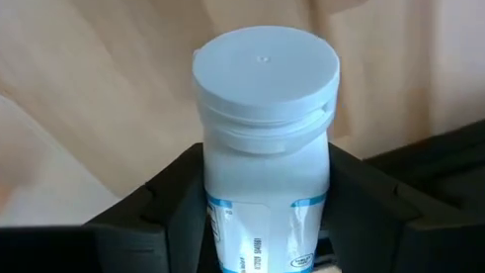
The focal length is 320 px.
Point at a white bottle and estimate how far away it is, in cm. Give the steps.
Pixel: (265, 157)
Endpoints: (204, 153), (328, 153)
Apparent size = 328 - 204 = 124 px
Actual size ~ 3.3 cm
Distance = focal length * actual size / apparent size = 320 * 3.3 / 124 = 8.5 cm
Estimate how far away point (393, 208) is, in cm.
6.3
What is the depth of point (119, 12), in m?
0.120
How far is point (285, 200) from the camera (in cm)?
8.4
